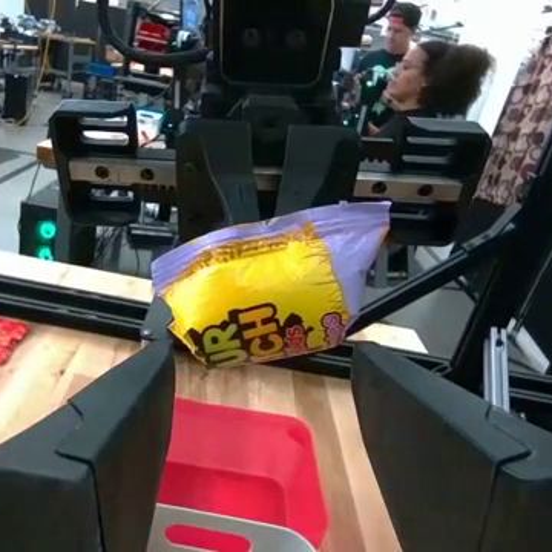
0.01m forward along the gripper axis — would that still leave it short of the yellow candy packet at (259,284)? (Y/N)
Y.

